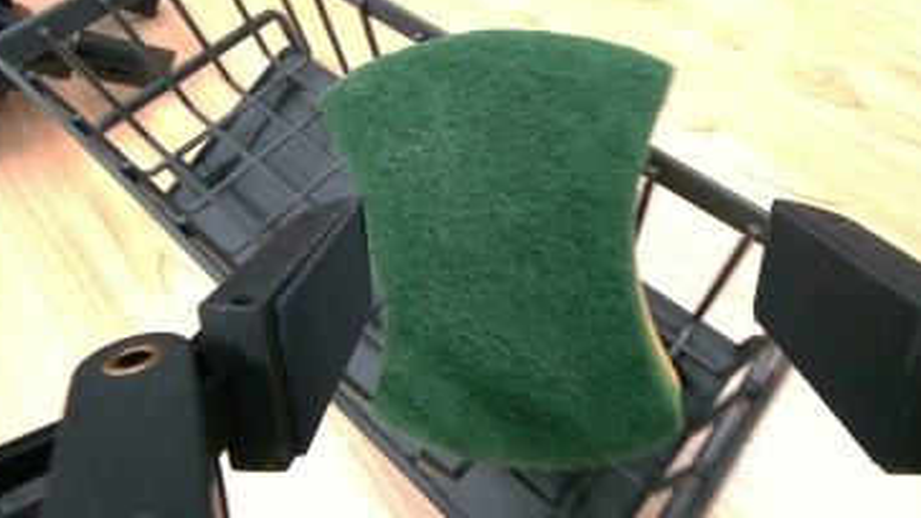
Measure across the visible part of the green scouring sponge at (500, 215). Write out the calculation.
True size ~ 9.7 cm
Opposite edges: (495, 31), (508, 462)
Apparent size = sqrt((508 - 495)**2 + (462 - 31)**2) = 431 px
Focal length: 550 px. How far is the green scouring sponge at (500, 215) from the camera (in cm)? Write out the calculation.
Distance from the camera = focal length * true size / apparent size = 550 * 9.7 / 431 = 12.4 cm
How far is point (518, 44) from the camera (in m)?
0.113
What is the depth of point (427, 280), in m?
0.124
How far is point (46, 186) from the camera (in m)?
0.262
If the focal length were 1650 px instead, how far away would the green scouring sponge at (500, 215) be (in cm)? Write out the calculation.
Distance from the camera = focal length * true size / apparent size = 1650 * 9.7 / 431 = 37.1 cm
